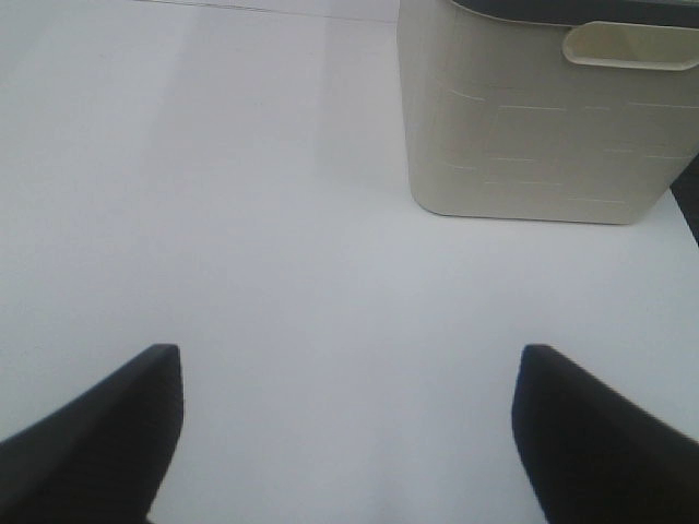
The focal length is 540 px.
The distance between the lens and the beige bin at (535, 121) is 400 mm.
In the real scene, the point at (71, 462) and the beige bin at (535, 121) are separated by 387 mm, point to point.
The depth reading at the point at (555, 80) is 368 mm.
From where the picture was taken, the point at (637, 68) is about 357 mm away.
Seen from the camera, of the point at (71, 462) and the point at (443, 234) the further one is the point at (443, 234).
